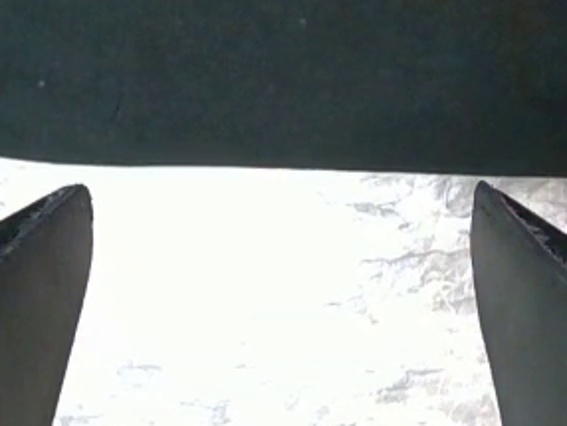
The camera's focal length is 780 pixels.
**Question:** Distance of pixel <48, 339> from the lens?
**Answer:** 13.0 centimetres

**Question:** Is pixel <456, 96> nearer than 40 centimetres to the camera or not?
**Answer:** yep

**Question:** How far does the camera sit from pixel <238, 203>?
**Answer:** 28.2 centimetres

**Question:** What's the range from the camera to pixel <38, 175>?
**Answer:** 29.6 centimetres

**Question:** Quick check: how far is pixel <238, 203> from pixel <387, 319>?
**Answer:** 6.7 centimetres

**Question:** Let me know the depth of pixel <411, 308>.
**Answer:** 27.9 centimetres

